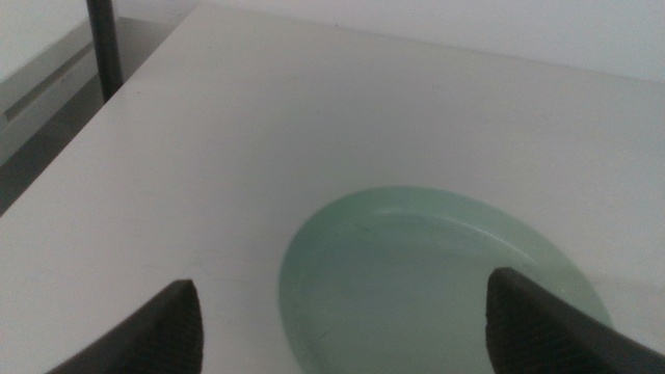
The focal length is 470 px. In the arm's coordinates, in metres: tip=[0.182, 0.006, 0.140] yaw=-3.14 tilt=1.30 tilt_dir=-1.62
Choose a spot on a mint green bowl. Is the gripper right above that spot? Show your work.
Mint green bowl: pixel (436, 281)
Spot straight below the gripper: below the image
Gap right in the image ≈ 0.078 m
Gap up in the image ≈ 0.114 m
Image right, in the arm's axes = (cos(yaw), sin(yaw)) = (cos(-3.14), sin(-3.14)) = (-1.000, -0.002)
Image up, in the arm's axes = (-sin(yaw), cos(yaw)) = (0.002, -1.000)
Move = gap right × image right + gap up × image up = 0.078 × (-1.000, -0.002) + 0.114 × (0.002, -1.000) = (-0.078, -0.114) m
New position = tip + move = (0.182, 0.006) + (-0.078, -0.114) = (0.104, -0.108) m
Distance to move = √((-0.078)² + (-0.114)²) = 0.138 m
Lined up (within 0.02 m)? 0.138 ≥ 0.02, so no
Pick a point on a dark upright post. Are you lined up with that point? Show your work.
Dark upright post: pixel (101, 42)
Spot straight below the gripper: below the image
Gap right in the image ≈ -0.171 m
Gap up in the image ≈ 0.285 m
Image right, in the arm's axes = (cos(yaw), sin(yaw)) = (cos(-3.14), sin(-3.14)) = (-1.000, -0.002)
Image up, in the arm's axes = (-sin(yaw), cos(yaw)) = (0.002, -1.000)
Move = gap right × image right + gap up × image up = -0.171 × (-1.000, -0.002) + 0.285 × (0.002, -1.000) = (0.172, -0.285) m
New position = tip + move = (0.182, 0.006) + (0.172, -0.285) = (0.354, -0.279) m
Distance to move = √(0.172² + (-0.285)²) = 0.333 m
Lined up (within 0.02 m)? 0.333 ≥ 0.02, so no
